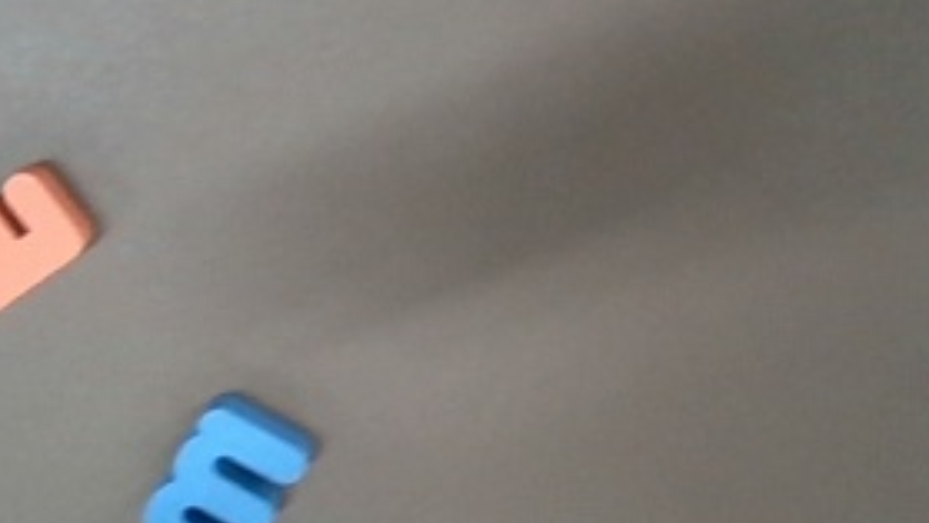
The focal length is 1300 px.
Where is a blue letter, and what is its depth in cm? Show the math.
Position in the image: (231, 484)
Endpoints: (174, 454), (275, 518)
Size in pixels = √((275 − 174)² + (518 − 454)²) = 120 px
Physical size ≈ 2.5 cm
Distance = focal length × physical size / size in pixels = 1300 × 2.5 / 120 = 27.1 cm
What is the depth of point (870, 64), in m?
0.252
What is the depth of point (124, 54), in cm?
25.3
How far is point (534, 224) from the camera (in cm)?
26.1
